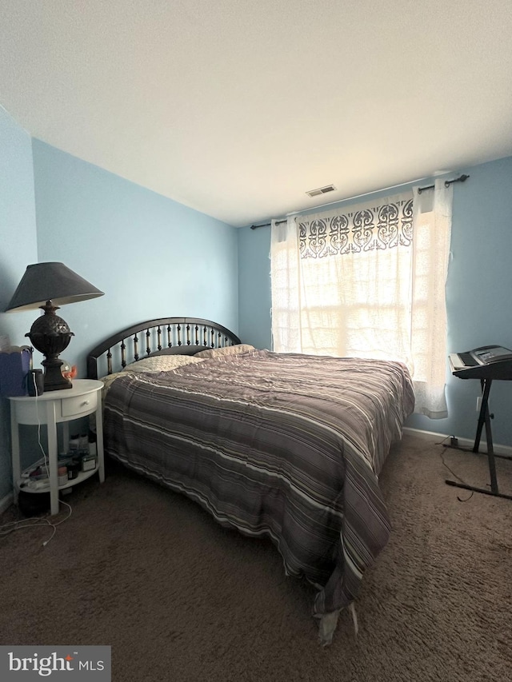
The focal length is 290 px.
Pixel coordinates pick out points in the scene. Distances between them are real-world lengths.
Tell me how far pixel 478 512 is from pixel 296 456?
1342mm

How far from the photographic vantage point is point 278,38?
1.32m

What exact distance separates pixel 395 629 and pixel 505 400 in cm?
228

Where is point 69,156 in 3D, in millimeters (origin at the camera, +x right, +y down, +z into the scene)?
(-1441, -1426, 2203)

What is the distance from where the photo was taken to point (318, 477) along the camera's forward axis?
114 cm

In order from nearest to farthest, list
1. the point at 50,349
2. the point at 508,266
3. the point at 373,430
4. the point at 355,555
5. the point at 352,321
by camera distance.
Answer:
the point at 355,555
the point at 373,430
the point at 50,349
the point at 508,266
the point at 352,321

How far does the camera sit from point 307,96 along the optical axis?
1.66 m

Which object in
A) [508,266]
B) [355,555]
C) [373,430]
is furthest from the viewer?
[508,266]

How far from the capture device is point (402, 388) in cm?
229

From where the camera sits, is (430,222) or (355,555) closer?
(355,555)

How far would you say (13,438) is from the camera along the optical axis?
169 centimetres

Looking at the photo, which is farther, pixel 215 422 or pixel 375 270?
pixel 375 270

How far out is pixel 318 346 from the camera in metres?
3.43

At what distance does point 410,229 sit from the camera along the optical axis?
9.17 ft

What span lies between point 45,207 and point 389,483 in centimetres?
313

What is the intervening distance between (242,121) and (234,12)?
25.6 inches

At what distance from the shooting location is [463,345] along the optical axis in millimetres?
2676

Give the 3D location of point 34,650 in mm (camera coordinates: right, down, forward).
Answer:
(-742, 1039, 958)

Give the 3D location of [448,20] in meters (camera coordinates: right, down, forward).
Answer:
(0.84, -1.41, 1.25)

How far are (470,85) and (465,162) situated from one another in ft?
3.48

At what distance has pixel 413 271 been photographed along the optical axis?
276cm

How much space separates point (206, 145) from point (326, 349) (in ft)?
7.63

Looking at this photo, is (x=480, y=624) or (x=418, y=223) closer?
(x=480, y=624)
